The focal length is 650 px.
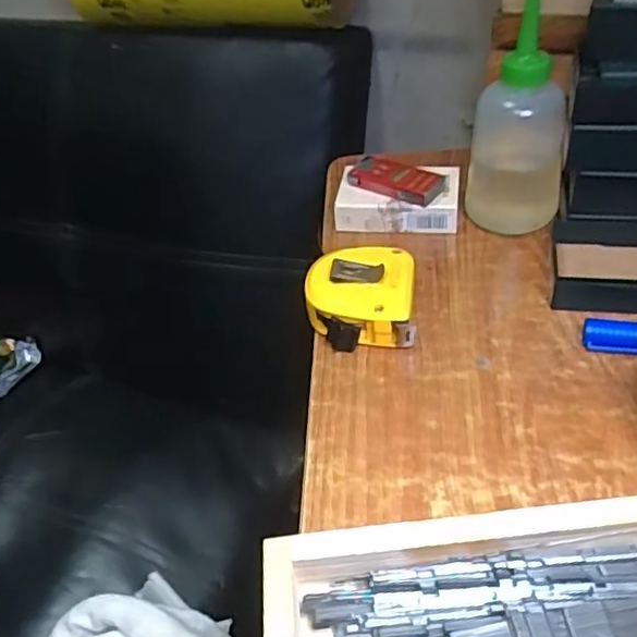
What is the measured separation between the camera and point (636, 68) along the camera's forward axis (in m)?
0.368

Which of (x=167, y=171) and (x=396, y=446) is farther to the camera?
(x=167, y=171)

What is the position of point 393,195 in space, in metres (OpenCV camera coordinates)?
(0.054, -0.088, 0.471)

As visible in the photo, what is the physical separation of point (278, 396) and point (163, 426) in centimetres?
15.4

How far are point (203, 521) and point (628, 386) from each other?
51.1 centimetres

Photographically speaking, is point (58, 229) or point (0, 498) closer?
point (0, 498)

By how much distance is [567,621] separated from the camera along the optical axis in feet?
0.805

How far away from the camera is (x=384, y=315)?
0.379m

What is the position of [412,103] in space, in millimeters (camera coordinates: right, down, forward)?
(109, -248, 763)

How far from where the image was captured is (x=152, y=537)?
2.325 ft

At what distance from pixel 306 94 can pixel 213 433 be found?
42.0 centimetres

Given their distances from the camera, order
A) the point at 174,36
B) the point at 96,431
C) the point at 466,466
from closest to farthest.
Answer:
the point at 466,466
the point at 174,36
the point at 96,431

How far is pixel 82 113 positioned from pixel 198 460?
0.479m

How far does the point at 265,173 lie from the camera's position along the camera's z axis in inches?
30.68

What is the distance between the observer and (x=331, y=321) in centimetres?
39.1

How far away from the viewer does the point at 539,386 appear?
35.8 centimetres

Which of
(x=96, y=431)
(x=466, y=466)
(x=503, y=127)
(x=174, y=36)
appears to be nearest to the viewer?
(x=466, y=466)

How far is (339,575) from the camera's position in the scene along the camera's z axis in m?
0.274

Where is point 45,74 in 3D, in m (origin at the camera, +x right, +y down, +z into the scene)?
(-0.361, -0.321, 0.885)

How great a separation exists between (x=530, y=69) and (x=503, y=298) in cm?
14.1

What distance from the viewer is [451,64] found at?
0.716 m

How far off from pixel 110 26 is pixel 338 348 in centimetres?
58.5
